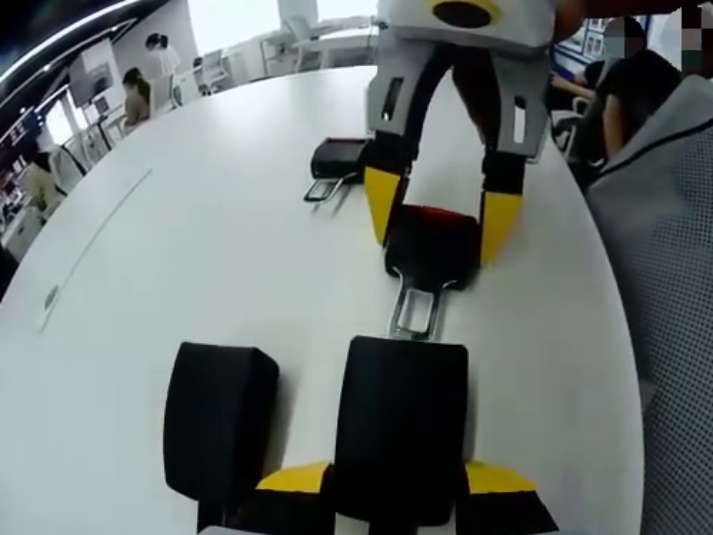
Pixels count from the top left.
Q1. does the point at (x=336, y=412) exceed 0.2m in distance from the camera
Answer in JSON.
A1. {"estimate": false}

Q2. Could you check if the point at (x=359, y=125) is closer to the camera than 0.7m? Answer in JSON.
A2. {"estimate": true}

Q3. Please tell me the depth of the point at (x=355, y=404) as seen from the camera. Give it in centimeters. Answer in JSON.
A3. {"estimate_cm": 10.9}

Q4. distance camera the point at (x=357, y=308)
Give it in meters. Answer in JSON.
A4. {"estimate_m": 0.169}

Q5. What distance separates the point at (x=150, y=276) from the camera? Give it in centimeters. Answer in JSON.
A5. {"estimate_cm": 21.2}

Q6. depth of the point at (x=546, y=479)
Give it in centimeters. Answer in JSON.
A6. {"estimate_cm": 9.5}

